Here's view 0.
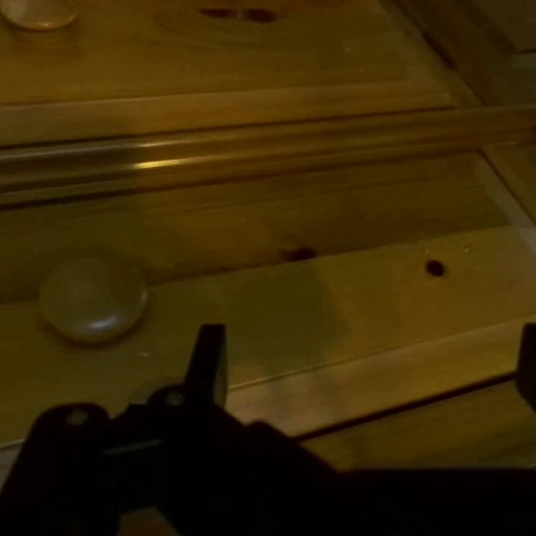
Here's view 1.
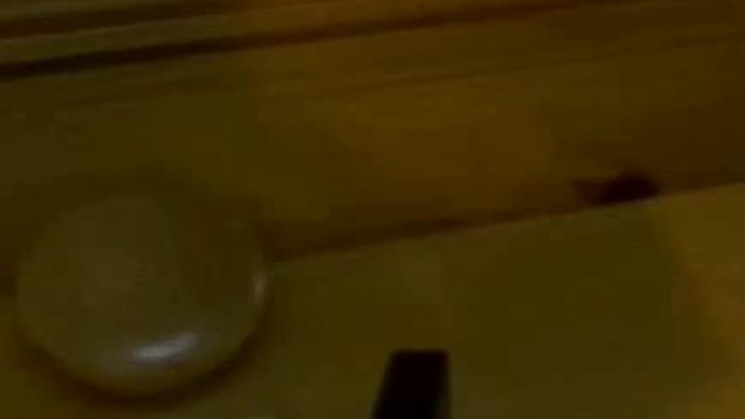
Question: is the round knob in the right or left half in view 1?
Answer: left

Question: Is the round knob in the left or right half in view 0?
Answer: left

